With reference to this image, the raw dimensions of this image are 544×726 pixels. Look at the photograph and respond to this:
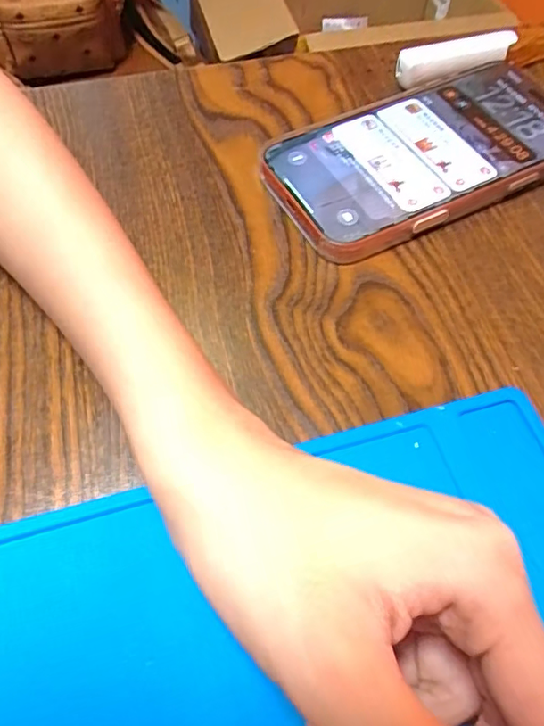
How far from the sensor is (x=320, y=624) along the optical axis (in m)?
0.118

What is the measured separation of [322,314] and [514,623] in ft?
0.474

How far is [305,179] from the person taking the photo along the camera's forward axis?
269 mm

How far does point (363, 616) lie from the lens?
0.122 meters

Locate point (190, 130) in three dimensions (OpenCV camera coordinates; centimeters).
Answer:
(-4.4, -12.5, 30.1)

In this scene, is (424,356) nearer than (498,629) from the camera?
No

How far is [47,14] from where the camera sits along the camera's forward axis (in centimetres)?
73.8

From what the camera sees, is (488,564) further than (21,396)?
No

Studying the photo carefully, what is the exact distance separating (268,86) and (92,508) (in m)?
0.260

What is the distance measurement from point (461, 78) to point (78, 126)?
0.213m

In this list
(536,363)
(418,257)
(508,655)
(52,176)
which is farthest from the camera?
(418,257)

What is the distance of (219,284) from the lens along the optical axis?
0.248 metres

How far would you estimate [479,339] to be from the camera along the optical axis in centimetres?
23.4

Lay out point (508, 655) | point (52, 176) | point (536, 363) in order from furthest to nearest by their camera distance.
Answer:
point (536, 363)
point (52, 176)
point (508, 655)

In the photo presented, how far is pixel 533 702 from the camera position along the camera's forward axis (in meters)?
0.122

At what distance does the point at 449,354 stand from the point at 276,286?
79mm

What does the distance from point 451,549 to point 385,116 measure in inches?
9.43

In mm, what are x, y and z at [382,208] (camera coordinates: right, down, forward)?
(51, -71, 258)

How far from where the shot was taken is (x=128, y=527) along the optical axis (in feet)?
0.628

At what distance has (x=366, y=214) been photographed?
25.7cm

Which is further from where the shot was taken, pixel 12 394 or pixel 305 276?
pixel 305 276

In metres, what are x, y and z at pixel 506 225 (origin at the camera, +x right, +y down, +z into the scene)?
(0.114, -0.067, 0.272)
